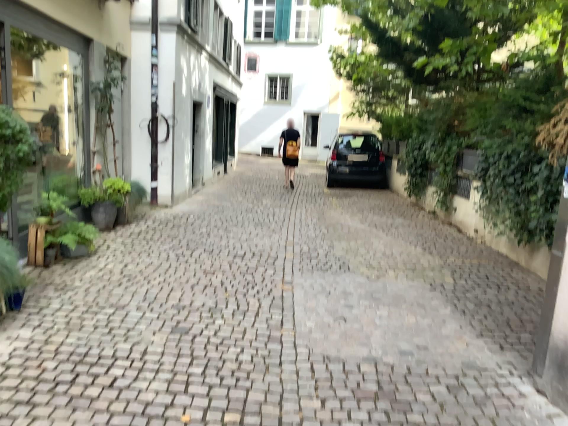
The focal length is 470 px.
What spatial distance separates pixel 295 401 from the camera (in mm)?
2523

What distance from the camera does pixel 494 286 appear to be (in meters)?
4.76

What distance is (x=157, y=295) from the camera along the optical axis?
3.92 meters

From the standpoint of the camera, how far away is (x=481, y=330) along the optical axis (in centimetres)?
358

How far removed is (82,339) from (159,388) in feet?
2.59

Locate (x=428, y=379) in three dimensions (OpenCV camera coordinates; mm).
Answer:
(895, 999, 2828)

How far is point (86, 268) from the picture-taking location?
445 centimetres

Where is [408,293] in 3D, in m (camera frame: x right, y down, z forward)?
(1.20, 0.74, 4.39)

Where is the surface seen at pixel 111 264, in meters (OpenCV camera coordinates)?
(-1.66, 0.50, 4.64)

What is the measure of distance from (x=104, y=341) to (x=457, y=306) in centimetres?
288

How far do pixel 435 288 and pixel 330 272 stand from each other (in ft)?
3.40

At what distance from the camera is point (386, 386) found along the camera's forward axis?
2.73 meters

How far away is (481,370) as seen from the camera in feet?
9.66

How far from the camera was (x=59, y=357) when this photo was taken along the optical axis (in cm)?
278

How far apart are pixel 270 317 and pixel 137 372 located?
4.01 ft

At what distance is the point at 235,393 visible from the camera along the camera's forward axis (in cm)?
257

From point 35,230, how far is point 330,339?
2.89 m
